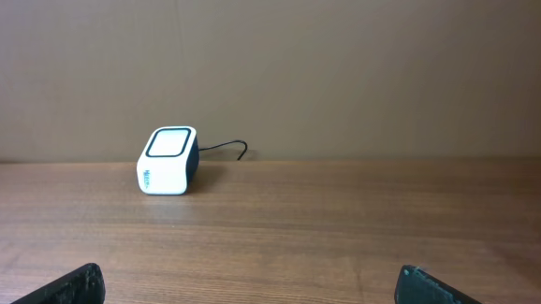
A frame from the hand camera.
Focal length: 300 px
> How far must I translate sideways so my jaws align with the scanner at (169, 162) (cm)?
13.8 centimeters to the left.
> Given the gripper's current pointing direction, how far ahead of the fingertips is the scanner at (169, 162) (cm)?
About 39.9 centimeters.
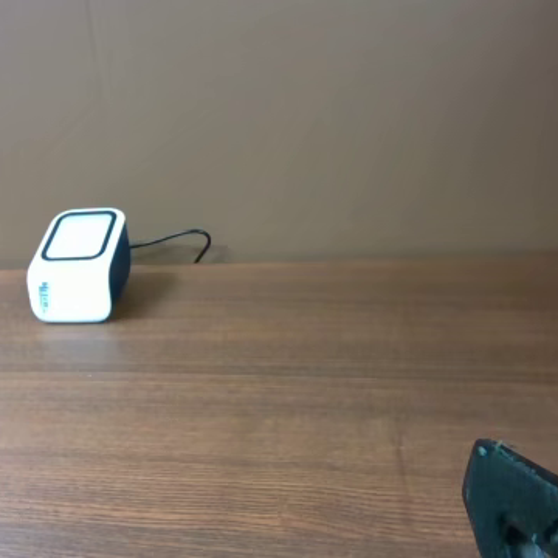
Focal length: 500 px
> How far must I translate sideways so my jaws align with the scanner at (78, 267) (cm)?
15.0 centimeters to the left.
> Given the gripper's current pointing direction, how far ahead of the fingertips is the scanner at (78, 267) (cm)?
About 39.5 centimeters.
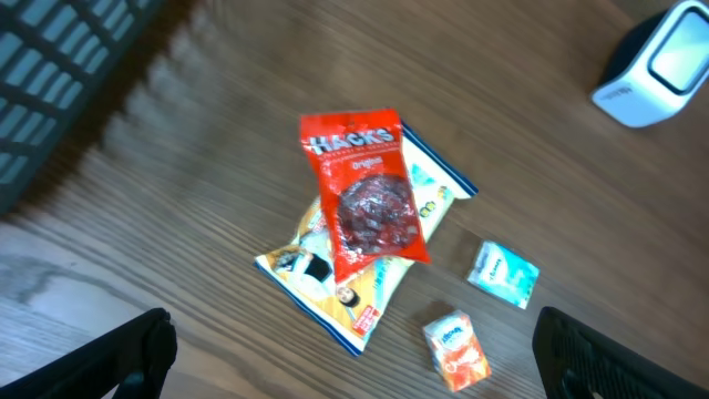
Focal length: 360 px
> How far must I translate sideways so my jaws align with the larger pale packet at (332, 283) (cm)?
2.1 centimeters to the left.
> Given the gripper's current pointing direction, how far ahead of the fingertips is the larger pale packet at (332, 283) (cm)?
About 20.1 centimeters.
